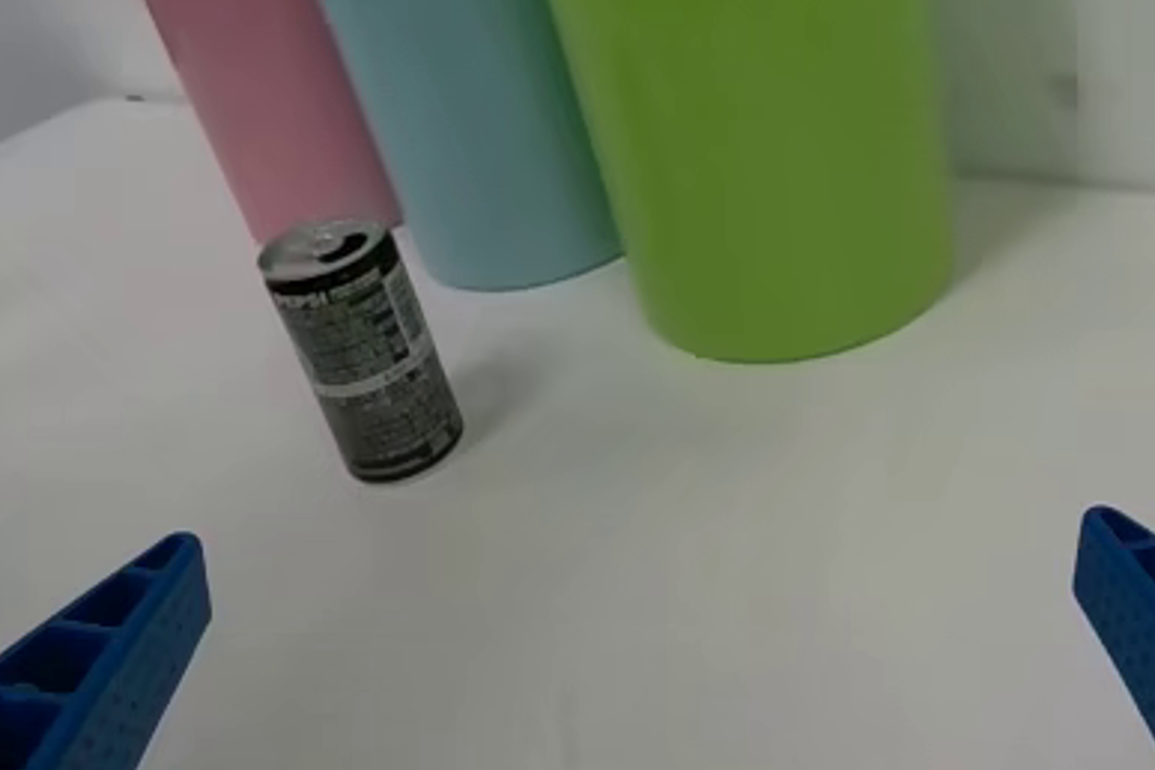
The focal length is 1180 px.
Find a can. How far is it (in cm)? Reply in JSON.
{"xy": [362, 347], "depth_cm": 45.3}
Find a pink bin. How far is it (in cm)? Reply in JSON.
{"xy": [240, 19], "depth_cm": 63.3}
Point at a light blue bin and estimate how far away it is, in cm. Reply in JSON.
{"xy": [464, 37], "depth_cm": 53.8}
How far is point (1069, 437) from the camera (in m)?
0.41
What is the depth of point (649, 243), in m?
0.50
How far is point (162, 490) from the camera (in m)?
0.52
